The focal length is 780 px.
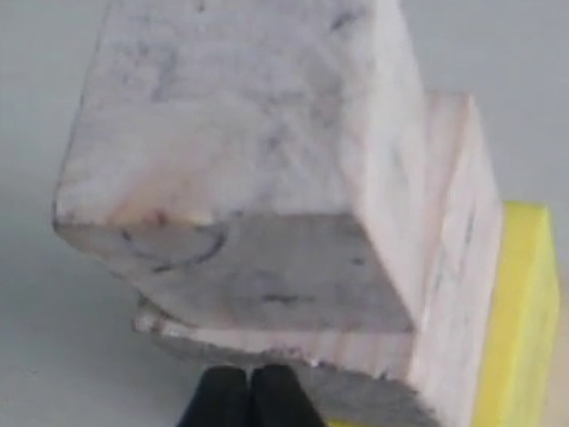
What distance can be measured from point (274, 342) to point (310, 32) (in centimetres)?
5.1

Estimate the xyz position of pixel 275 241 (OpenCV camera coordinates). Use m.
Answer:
(-0.001, 0.003, 0.093)

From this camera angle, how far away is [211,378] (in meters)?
0.111

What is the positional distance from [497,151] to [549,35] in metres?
0.059

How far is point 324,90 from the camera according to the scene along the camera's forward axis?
0.092 metres

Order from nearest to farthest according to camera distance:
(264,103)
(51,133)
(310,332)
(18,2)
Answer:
(264,103), (310,332), (51,133), (18,2)

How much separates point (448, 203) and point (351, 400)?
39 mm

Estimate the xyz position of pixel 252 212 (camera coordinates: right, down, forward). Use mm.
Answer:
(-4, 0, 88)

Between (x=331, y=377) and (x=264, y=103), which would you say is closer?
(x=264, y=103)

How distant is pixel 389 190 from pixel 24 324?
12.33 inches

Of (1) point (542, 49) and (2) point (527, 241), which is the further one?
(1) point (542, 49)

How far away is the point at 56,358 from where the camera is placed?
0.361 metres

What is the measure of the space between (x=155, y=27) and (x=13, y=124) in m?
0.358

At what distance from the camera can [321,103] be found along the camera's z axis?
0.091 meters

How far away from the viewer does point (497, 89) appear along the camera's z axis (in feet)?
1.120

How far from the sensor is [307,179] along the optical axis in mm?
88

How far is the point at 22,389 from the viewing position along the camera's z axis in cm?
35.9

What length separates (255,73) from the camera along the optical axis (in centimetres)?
9.7

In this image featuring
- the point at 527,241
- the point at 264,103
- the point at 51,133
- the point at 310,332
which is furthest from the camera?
the point at 51,133

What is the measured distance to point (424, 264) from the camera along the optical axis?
121 millimetres

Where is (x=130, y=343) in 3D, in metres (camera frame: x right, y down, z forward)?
(-0.070, 0.059, 0.350)

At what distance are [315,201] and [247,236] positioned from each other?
0.011m

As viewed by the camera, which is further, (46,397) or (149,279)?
(46,397)
